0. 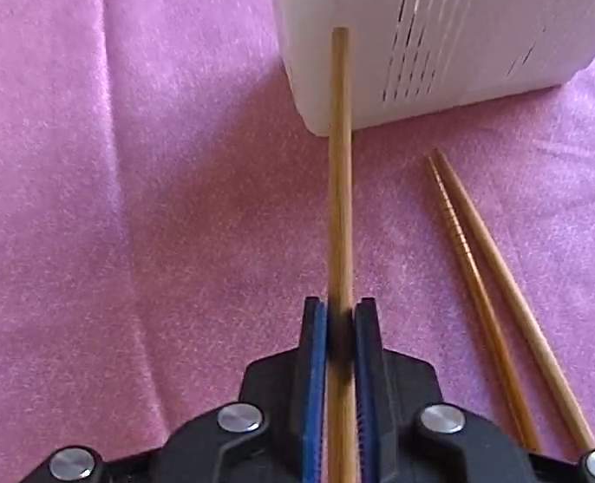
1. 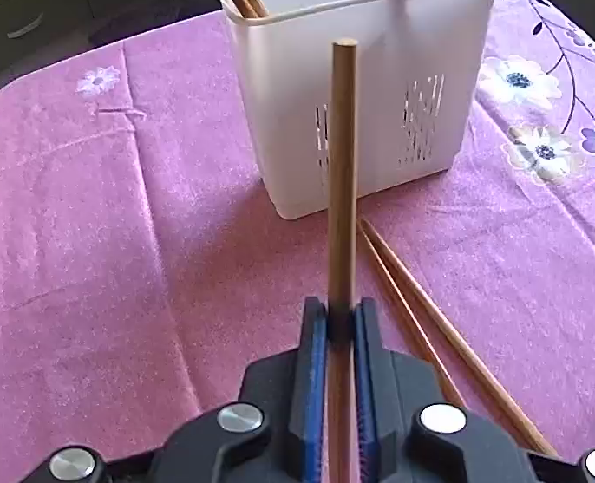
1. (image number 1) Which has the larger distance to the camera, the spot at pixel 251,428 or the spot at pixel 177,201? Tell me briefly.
Probably the spot at pixel 177,201.
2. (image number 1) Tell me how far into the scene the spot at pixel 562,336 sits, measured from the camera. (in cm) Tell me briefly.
It's 29.0 cm away.
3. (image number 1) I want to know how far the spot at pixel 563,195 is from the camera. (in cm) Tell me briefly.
It's roughly 34.6 cm from the lens.
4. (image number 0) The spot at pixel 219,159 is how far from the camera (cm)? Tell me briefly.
22.1 cm from the camera.
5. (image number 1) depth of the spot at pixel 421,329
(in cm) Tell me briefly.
30.0 cm or so.
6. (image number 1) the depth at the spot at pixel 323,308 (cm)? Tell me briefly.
Looks like 12.2 cm.
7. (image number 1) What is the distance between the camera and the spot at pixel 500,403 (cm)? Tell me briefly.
Roughly 27.1 cm from the viewpoint.
